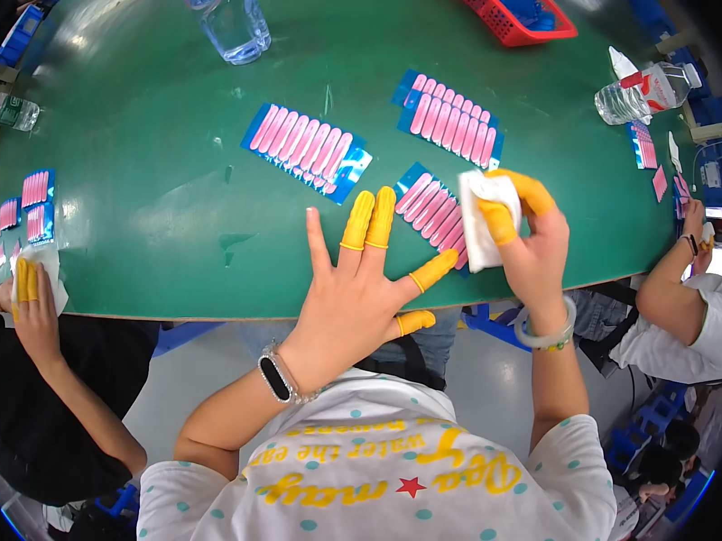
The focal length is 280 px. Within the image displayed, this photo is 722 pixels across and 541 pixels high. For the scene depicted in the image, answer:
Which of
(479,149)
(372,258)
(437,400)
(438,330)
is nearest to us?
(372,258)

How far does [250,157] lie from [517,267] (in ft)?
0.869

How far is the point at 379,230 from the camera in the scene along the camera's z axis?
0.229 metres

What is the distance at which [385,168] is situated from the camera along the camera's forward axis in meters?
0.258

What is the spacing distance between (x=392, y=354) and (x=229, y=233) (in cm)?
31.0

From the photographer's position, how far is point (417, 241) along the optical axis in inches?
10.42

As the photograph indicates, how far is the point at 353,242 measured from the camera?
0.733ft

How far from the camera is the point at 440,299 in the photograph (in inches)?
10.83

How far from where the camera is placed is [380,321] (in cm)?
23.4

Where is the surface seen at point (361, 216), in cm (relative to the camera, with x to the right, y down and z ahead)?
(0.1, -4.3, 22.0)

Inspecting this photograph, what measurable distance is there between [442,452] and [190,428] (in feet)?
0.911

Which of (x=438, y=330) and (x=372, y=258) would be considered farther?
(x=438, y=330)

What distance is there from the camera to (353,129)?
0.249 meters

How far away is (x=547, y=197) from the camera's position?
170 mm

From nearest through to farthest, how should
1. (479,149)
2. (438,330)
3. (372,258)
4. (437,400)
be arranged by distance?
(372,258) → (479,149) → (437,400) → (438,330)

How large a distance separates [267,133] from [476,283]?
264 millimetres

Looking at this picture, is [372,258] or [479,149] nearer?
[372,258]

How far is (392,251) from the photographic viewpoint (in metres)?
0.264

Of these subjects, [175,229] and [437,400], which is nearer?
[175,229]

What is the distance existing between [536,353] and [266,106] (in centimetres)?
41.2

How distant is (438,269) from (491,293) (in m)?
0.089

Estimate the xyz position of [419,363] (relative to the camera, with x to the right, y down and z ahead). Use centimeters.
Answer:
(9.8, 15.3, 43.5)

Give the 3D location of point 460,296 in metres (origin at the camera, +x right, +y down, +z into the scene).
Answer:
(0.104, 0.027, 0.276)
